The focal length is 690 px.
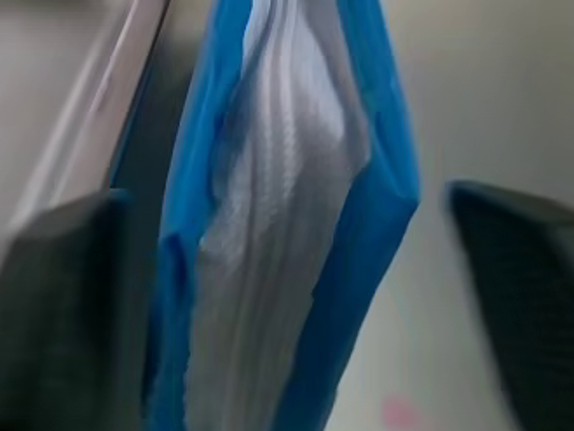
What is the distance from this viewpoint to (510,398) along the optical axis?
0.291 ft

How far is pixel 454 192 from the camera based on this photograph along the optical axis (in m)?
0.103

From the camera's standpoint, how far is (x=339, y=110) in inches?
3.35

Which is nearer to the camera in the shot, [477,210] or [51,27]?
[477,210]

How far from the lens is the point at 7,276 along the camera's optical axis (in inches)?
2.83

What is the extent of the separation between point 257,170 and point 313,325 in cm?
2.0

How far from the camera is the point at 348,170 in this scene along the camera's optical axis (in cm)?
8.2

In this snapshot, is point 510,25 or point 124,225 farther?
point 510,25

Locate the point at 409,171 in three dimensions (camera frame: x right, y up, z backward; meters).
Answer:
(0.014, 0.005, -0.080)

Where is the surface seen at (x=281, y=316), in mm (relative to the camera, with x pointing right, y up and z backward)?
(-1, -12, -87)

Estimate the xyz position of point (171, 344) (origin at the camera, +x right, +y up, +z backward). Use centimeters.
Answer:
(-1.4, -1.6, -8.6)

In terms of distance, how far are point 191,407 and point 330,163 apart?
0.119ft

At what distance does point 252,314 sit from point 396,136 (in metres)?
0.028

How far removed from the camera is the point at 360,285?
8.4 cm

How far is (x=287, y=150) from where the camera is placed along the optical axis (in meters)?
0.084

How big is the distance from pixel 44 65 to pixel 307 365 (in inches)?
6.66

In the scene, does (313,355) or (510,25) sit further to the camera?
(510,25)

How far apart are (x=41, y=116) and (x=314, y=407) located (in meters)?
0.147

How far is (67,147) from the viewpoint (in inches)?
7.62

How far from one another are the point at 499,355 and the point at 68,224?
56mm

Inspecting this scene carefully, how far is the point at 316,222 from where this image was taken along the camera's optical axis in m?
0.083
